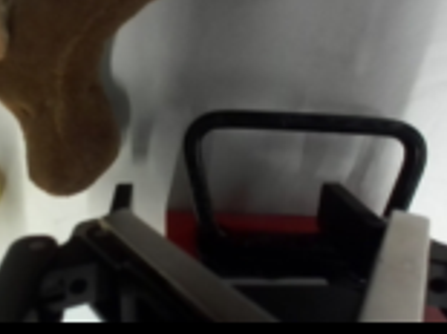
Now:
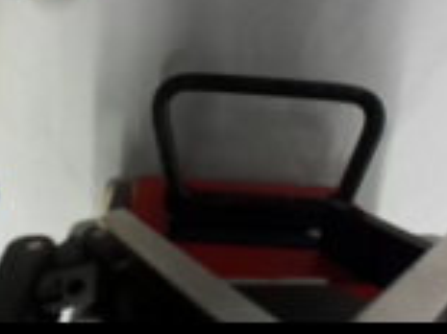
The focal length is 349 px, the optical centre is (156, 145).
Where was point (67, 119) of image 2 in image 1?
hidden
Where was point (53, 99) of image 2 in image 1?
hidden
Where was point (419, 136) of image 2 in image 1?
hidden
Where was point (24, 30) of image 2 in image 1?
hidden
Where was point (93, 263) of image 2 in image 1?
on the gripper
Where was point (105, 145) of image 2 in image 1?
hidden
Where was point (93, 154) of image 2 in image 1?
hidden
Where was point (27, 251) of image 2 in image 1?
on the gripper
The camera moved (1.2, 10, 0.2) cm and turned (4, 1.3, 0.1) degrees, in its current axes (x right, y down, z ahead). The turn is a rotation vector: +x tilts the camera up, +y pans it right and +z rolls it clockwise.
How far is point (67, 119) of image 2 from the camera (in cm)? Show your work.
Same point in image 1: hidden, so can't triangulate
Estimated depth ≈ 20.3 cm
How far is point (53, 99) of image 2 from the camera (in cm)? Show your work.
Same point in image 1: hidden, so can't triangulate
Estimated depth ≈ 20.0 cm
